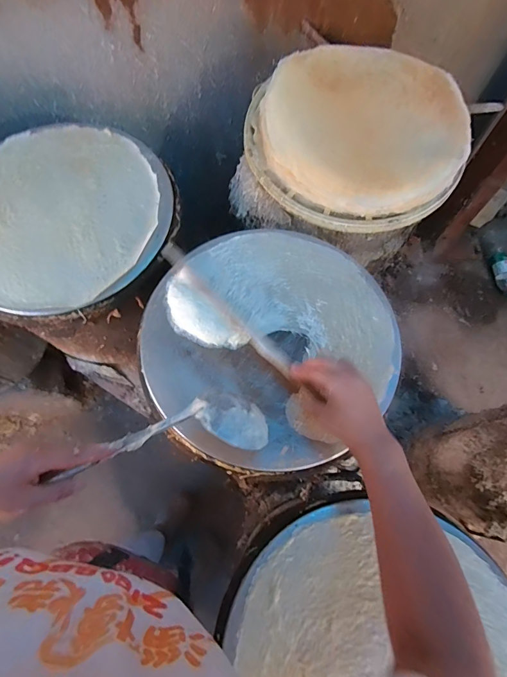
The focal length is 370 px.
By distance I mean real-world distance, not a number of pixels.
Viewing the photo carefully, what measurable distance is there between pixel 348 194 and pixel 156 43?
0.62m

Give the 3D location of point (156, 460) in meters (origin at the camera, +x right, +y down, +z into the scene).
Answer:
(-0.339, 0.424, 1.289)

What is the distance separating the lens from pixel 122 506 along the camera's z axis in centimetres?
123.4

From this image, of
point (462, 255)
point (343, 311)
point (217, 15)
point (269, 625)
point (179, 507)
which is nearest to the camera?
point (269, 625)

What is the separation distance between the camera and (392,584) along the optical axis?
0.33m

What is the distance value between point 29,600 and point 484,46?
4.882ft

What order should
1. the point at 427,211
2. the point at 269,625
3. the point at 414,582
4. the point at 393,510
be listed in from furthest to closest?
the point at 427,211
the point at 269,625
the point at 393,510
the point at 414,582

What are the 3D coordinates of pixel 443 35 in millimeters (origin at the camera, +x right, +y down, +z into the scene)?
(506, -805, 985)

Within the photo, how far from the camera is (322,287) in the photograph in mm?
577

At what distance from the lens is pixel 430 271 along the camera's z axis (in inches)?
62.16

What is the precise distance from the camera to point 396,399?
134.2 centimetres

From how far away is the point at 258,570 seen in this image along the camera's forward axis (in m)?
0.46

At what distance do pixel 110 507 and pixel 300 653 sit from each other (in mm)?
980

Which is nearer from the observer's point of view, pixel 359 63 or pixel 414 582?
pixel 414 582

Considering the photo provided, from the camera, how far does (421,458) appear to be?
3.174ft

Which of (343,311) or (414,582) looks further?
(343,311)

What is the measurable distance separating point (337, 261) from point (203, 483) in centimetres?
96.5

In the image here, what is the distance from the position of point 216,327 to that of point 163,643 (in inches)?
13.87

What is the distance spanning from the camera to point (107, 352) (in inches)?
30.42

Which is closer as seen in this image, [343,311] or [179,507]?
[343,311]

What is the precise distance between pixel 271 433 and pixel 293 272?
25.2 centimetres

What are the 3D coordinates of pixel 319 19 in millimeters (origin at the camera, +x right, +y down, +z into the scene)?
(145, -702, 816)

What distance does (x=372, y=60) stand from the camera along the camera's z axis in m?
0.71
